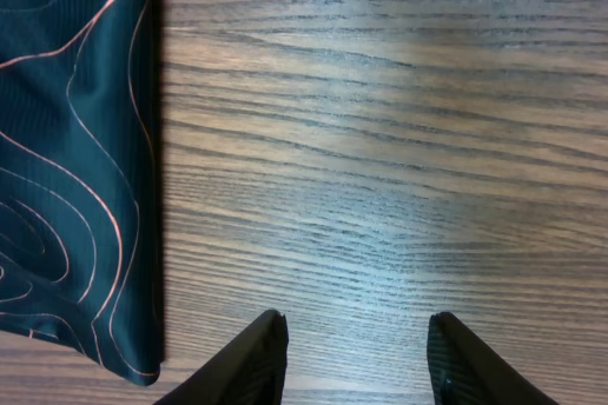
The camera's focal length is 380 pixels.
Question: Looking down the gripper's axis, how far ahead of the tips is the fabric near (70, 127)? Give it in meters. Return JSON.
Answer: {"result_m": 0.070}

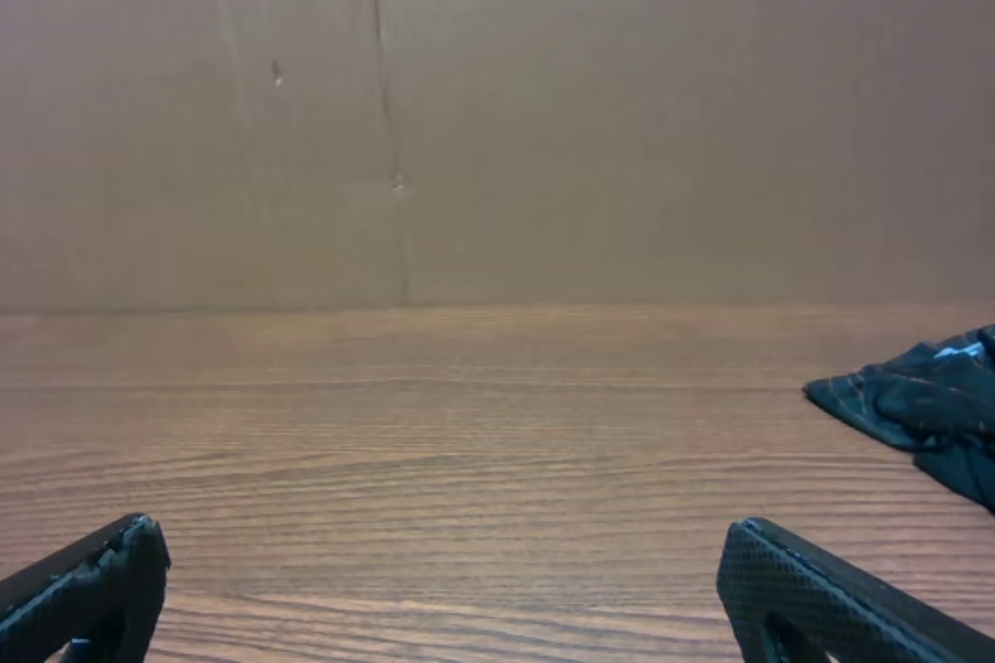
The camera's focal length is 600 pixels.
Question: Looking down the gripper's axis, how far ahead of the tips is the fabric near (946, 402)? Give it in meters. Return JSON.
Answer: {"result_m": 0.263}

